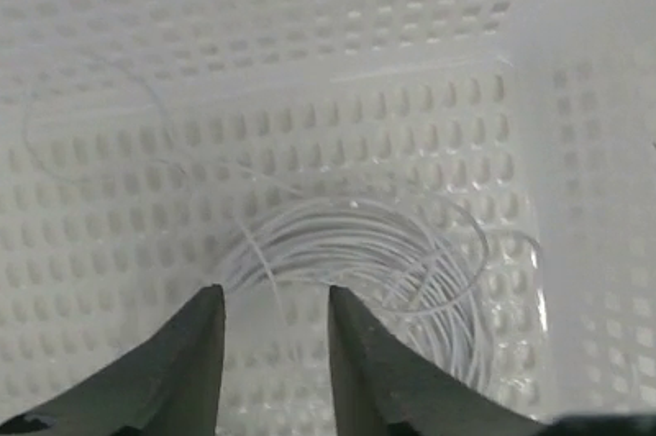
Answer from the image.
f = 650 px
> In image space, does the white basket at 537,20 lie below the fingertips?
no
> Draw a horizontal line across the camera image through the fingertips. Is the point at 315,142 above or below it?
above
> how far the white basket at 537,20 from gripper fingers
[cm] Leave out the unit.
15.0
